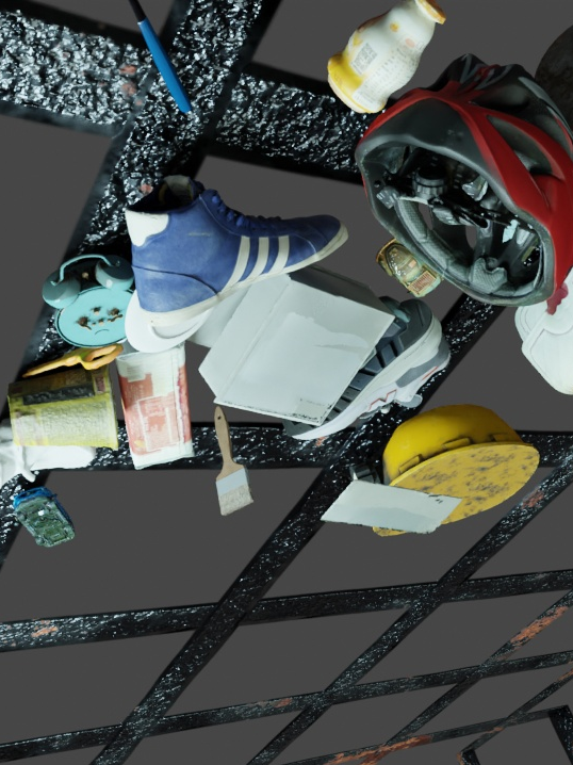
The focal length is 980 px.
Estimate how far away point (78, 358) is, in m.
1.026
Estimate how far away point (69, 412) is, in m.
1.003
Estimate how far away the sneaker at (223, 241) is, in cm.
93.1
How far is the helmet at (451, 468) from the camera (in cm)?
139.7
